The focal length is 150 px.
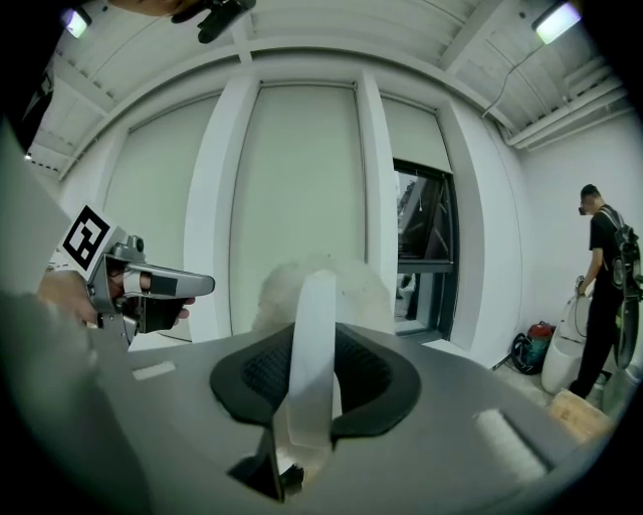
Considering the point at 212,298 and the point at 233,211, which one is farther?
the point at 233,211

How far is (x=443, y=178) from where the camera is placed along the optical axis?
1.040 meters

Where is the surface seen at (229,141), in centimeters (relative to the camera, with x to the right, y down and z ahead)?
(-53.7, -64.3, 68.2)

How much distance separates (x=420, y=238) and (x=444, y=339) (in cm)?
94.1

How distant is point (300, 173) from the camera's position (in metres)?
0.869

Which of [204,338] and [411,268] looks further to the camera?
[411,268]

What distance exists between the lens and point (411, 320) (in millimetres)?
1220

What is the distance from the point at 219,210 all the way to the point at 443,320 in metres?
1.880

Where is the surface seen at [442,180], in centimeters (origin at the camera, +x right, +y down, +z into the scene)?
(106.6, -63.3, 105.7)

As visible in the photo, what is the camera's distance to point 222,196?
719mm

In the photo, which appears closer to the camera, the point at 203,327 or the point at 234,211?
the point at 203,327

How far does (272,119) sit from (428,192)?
1406mm

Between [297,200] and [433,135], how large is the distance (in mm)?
1370

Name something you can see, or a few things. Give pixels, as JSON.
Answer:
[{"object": "person", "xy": [603, 292]}, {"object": "pale flat handle", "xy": [312, 341]}]

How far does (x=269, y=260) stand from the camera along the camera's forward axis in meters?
0.852

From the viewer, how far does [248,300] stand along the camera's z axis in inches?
33.01

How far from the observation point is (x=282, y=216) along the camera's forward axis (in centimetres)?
85.9

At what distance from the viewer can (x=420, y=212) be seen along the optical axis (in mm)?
1151
